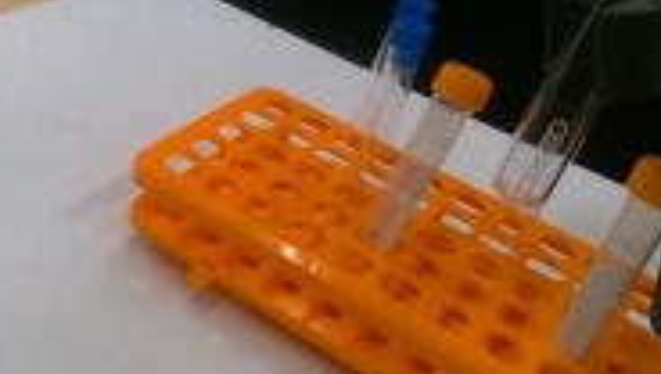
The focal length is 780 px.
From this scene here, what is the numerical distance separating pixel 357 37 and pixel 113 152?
0.906m

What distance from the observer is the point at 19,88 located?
461 millimetres

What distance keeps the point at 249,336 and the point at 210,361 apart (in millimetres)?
26

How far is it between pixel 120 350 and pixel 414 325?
120 millimetres

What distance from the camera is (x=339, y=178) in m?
0.386

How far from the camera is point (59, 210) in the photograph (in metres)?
0.379

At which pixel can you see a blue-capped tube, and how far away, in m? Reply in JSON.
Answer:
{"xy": [411, 16], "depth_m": 0.374}

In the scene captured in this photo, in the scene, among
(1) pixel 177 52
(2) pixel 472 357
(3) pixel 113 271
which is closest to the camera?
(2) pixel 472 357

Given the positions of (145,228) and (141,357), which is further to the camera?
(145,228)

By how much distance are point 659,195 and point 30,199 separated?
278 mm

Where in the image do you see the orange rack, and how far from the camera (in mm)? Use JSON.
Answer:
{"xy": [411, 278], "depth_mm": 336}

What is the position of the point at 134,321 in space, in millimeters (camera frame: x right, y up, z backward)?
(-86, -59, -335)

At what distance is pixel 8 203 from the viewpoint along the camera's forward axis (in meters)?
0.372

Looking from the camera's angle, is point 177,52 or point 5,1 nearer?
point 177,52

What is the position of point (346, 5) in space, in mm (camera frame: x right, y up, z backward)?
(22, 296, -1288)

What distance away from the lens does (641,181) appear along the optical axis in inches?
11.44

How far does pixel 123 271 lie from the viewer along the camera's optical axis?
35.8 cm

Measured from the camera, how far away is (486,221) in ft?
1.283

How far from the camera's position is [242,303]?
0.364m
